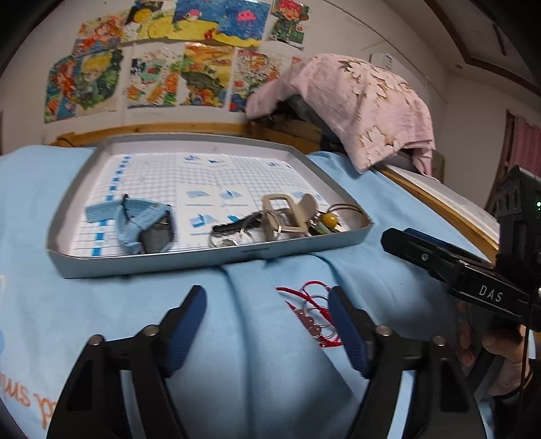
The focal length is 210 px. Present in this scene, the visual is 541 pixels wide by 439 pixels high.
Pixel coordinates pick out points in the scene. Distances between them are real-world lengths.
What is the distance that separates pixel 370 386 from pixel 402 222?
276 mm

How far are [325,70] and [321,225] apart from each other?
0.51m

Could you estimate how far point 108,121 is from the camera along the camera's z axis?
2.259 ft

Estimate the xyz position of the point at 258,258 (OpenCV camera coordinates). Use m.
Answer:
(-0.007, 0.020, 0.178)

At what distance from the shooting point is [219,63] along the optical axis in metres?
0.76

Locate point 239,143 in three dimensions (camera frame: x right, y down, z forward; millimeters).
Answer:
(-50, -167, 351)

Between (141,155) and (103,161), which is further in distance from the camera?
(141,155)

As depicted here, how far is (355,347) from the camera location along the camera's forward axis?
74 millimetres

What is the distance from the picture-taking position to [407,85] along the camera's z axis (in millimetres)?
406

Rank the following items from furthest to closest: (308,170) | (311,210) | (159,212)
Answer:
(308,170) → (311,210) → (159,212)

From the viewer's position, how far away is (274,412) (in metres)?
0.08

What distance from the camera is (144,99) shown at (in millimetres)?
718

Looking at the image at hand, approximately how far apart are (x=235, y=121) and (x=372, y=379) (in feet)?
3.80

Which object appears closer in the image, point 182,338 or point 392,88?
point 182,338

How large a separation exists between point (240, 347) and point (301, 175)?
0.32 metres

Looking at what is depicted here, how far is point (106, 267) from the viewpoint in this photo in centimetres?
12.1

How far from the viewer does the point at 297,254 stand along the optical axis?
0.20 m
